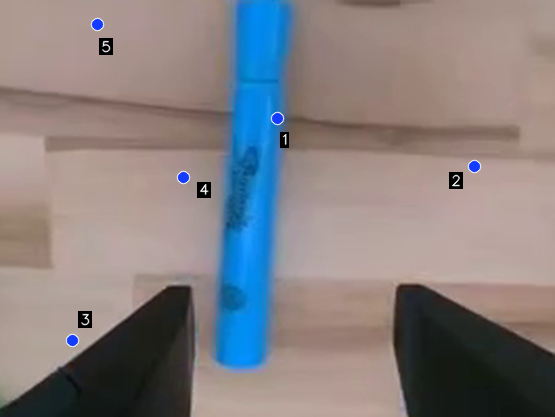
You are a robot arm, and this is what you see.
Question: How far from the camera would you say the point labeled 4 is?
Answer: Somewhere near 225 millimeters.

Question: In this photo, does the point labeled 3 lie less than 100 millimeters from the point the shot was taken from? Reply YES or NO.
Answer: NO

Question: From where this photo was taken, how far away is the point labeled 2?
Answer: 226 millimeters.

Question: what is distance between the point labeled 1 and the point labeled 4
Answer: Just about 39 millimeters.

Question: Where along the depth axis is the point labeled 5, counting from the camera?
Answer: Around 212 millimeters.

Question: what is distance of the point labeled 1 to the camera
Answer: I'd say 208 millimeters.

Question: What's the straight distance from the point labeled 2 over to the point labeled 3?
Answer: Straight line: 151 millimeters.

